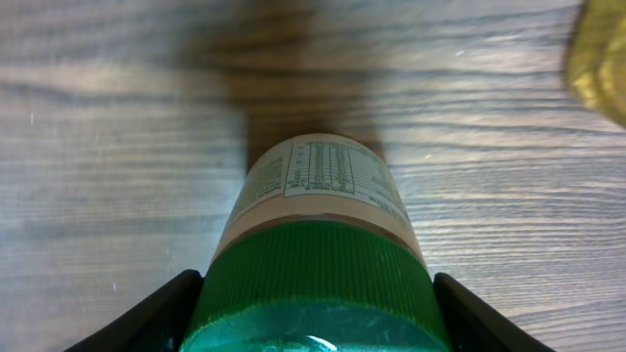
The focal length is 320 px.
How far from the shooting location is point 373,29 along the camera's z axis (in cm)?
11.3

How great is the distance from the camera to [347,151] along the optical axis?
118 millimetres

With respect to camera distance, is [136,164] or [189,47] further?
[136,164]

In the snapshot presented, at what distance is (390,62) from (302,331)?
0.098 meters

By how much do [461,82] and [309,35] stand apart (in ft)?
0.204

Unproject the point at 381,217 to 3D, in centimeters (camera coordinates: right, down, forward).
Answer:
(1.9, 1.1, 8.7)

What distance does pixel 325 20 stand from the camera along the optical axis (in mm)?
110

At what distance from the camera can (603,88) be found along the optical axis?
11.0cm

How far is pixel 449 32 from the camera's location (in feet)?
0.375

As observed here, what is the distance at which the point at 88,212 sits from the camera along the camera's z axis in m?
0.148

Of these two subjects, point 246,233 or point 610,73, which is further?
point 610,73

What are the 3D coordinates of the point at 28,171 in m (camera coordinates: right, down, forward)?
(-0.122, -0.002, 0.135)

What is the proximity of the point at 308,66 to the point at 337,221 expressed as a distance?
0.217 ft

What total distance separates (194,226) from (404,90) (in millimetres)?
115

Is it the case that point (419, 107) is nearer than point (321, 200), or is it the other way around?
point (321, 200)

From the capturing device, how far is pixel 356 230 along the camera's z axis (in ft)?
0.254

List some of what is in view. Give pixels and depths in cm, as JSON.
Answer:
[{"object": "pale printed label", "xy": [323, 176], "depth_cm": 9.5}]

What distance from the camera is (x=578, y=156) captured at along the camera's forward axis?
14.6cm
